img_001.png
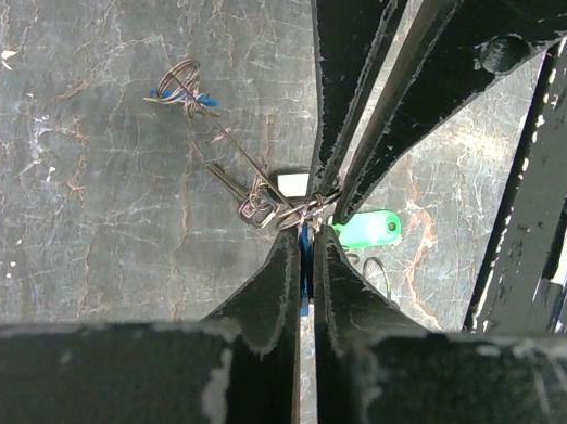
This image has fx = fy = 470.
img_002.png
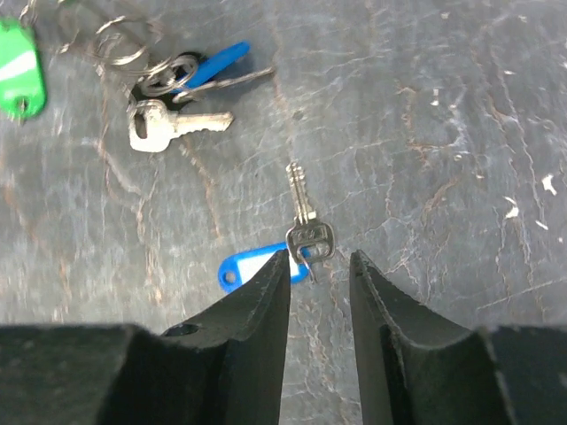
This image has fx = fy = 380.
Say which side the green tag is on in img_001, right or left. right
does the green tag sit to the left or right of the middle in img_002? left
